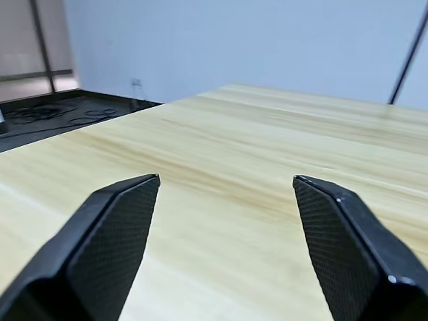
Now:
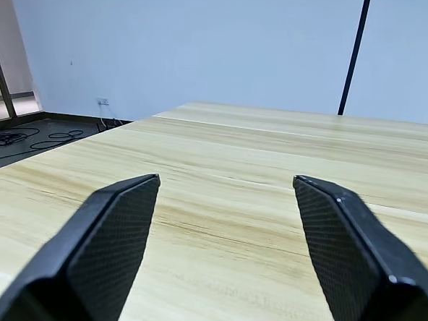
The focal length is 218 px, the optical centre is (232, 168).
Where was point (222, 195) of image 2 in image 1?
[274, 176]
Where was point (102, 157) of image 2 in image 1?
[149, 133]
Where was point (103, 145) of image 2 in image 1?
[148, 122]
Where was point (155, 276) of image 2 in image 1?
[224, 246]
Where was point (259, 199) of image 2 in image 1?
hidden
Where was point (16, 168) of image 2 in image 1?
[71, 138]
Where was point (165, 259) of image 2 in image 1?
[231, 231]
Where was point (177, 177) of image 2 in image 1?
[225, 156]
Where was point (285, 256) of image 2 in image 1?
hidden
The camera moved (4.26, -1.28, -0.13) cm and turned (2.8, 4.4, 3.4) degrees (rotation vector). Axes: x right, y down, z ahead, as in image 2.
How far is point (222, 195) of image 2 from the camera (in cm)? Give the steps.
Match in image 1: (274, 176)
Lens distortion: small
Without the rotation = (274, 176) rotated by (-2.8, -4.4, -3.4) degrees = (258, 185)
Shift in x = 258 - 222 = 36 px
Pixels from centre = 258 - 232 = 26 px
Depth = (focal length × move right - pixels from centre × move ahead) / shift = (218 × 4.26 - 26 × (-0.13)) / 36 = (928.68 - (-3.38)) / 36 = 932.06 / 36 = 25.9 cm
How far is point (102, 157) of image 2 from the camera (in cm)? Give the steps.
Match in image 1: (149, 133)
Lens distortion: small
Without the rotation = (149, 133) rotated by (-2.8, -4.4, -3.4) degrees = (128, 148)
Shift in x = 128 - 102 = 26 px
Pixels from centre = 128 - 232 = -104 px
Depth = (focal length × move right - pixels from centre × move ahead) / shift = (218 × 4.26 - (-104) × (-0.13)) / 26 = (928.68 - 13.52) / 26 = 915.16 / 26 = 35.2 cm
